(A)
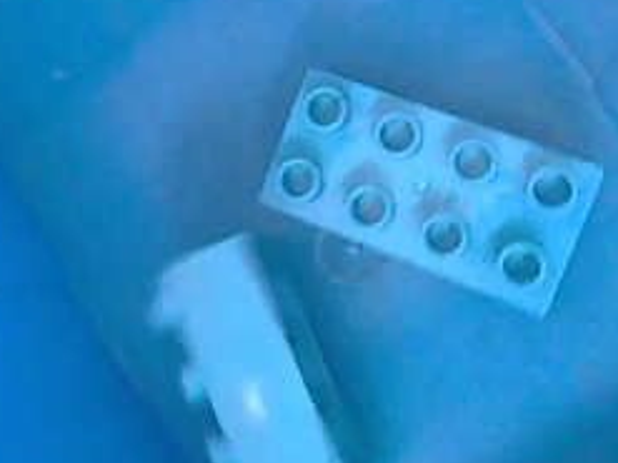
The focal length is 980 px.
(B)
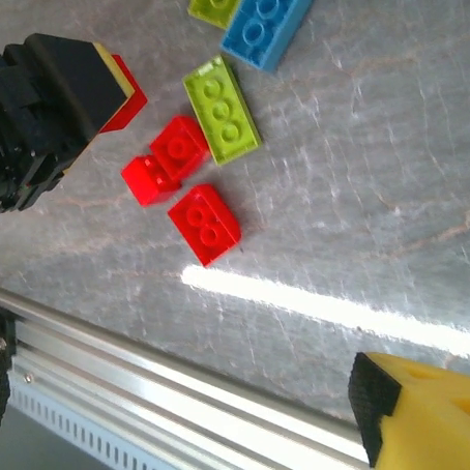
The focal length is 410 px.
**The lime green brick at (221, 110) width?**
Around 1.3 inches.

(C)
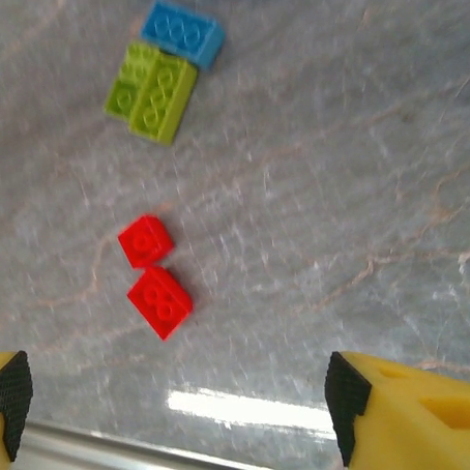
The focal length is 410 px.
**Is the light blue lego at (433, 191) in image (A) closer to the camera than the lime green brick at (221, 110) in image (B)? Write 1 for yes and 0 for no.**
1

